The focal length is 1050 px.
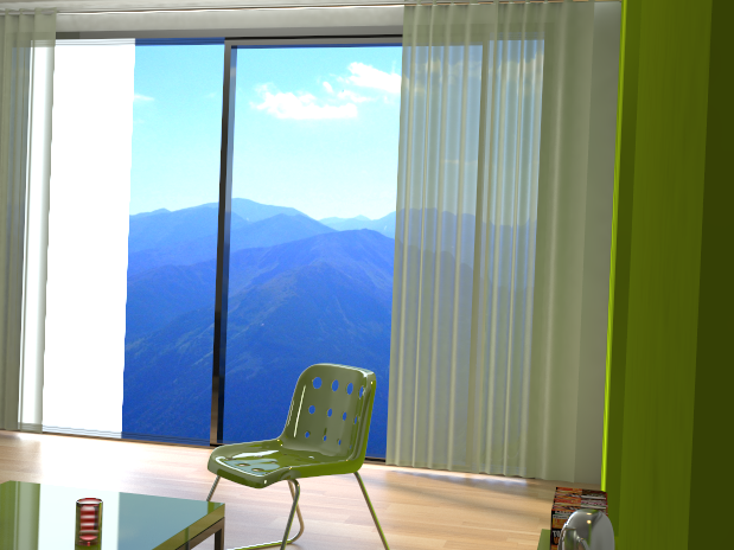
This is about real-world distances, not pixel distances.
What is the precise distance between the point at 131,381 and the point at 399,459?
694cm

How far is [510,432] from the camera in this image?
567 cm

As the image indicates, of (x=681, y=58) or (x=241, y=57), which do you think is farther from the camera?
(x=241, y=57)

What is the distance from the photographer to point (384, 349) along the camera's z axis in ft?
40.3

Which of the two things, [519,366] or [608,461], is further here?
[519,366]

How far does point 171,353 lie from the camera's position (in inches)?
483

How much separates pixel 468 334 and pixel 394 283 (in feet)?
1.62

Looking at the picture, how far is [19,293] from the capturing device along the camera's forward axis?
6.33 m

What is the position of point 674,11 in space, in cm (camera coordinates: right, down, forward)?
(20, -17, 69)

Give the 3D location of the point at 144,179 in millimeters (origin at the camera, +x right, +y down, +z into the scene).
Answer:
(-2584, -1106, 12075)

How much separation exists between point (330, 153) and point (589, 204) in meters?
6.90

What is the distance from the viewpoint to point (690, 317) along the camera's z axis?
46 cm

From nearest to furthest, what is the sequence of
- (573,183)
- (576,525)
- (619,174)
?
(576,525) → (619,174) → (573,183)

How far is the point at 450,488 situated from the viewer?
5.43 m

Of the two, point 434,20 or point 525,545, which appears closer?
point 525,545

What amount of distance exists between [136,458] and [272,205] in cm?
680

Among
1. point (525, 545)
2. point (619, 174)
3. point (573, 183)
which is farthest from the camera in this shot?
point (573, 183)

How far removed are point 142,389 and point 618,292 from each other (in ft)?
31.5

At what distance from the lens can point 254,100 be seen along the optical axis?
12.3 m

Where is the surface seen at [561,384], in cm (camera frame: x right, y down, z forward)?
(103, 58, 563)

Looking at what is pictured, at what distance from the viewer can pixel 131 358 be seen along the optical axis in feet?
39.7

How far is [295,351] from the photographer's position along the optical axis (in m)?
12.4

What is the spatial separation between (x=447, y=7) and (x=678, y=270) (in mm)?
5411
